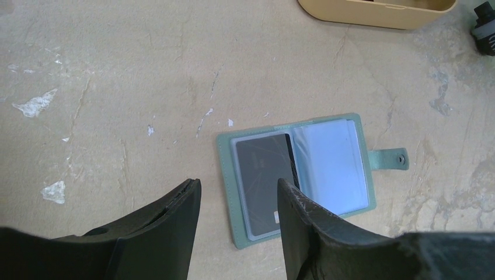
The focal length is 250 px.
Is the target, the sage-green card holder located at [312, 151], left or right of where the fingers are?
right
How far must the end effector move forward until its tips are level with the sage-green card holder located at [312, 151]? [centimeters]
7.7 cm
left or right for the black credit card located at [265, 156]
right
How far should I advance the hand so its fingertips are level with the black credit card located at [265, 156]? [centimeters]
6.6 cm
